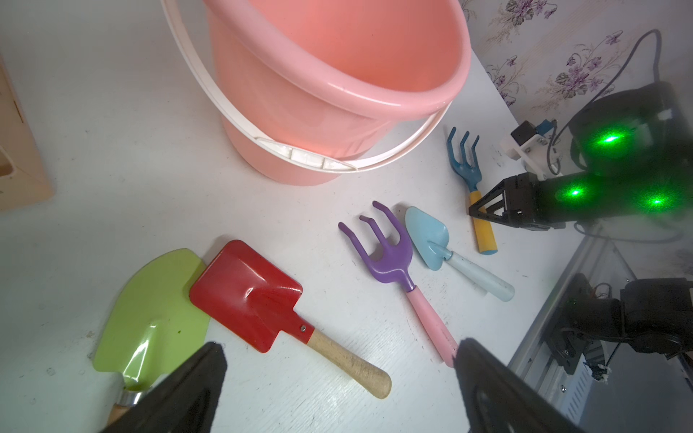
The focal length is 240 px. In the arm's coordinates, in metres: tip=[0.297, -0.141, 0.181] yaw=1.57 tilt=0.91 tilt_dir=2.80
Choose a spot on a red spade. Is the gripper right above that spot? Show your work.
Red spade: at (244, 292)
Where the gripper would land: (274, 330)
Error right in the picture ≈ -0.032 m
Error up in the picture ≈ 0.032 m
Picture right, in the arm's axes = (cos(yaw), sin(yaw)) = (cos(1.57), sin(1.57)) = (0.001, 1.000)
Picture up, in the arm's axes = (-sin(yaw), cos(yaw)) = (-1.000, 0.001)
Move = error right × picture right + error up × picture up = -0.032 × (0.001, 1.000) + 0.032 × (-1.000, 0.001) = (-0.032, -0.032) m
Goal = tip + move = (0.297, -0.141) + (-0.032, -0.032) = (0.265, -0.173) m
Distance to move = √((-0.032)² + (-0.032)²) = 0.045 m
Lined up (within 0.02 m)? 0.045 ≥ 0.02, so no
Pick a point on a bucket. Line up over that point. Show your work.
Bucket: at (333, 69)
Where the gripper would land: (274, 330)
Error right in the picture ≈ -0.010 m (measured in the arm's xy plane; from this camera angle, the point appears right of the landing spot)
Error up in the picture ≈ 0.121 m
Picture right, in the arm's axes = (cos(yaw), sin(yaw)) = (cos(1.57), sin(1.57)) = (0.001, 1.000)
Picture up, in the arm's axes = (-sin(yaw), cos(yaw)) = (-1.000, 0.001)
Move = error right × picture right + error up × picture up = -0.010 × (0.001, 1.000) + 0.121 × (-1.000, 0.001) = (-0.121, -0.010) m
Goal = tip + move = (0.297, -0.141) + (-0.121, -0.010) = (0.176, -0.151) m
Distance to move = √((-0.121)² + (-0.010)²) = 0.121 m
Lined up to begin with (within 0.02 m)? 0.121 ≥ 0.02, so no
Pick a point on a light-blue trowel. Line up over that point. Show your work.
Light-blue trowel: at (429, 235)
Where the gripper would land: (274, 330)
Error right in the picture ≈ 0.213 m
Error up in the picture ≈ 0.114 m
Picture right, in the arm's axes = (cos(yaw), sin(yaw)) = (cos(1.57), sin(1.57)) = (0.001, 1.000)
Picture up, in the arm's axes = (-sin(yaw), cos(yaw)) = (-1.000, 0.001)
Move = error right × picture right + error up × picture up = 0.213 × (0.001, 1.000) + 0.114 × (-1.000, 0.001) = (-0.114, 0.213) m
Goal = tip + move = (0.297, -0.141) + (-0.114, 0.213) = (0.183, 0.072) m
Distance to move = √((-0.114)² + 0.213²) = 0.242 m
Lined up to begin with (within 0.02 m)? 0.242 ≥ 0.02, so no
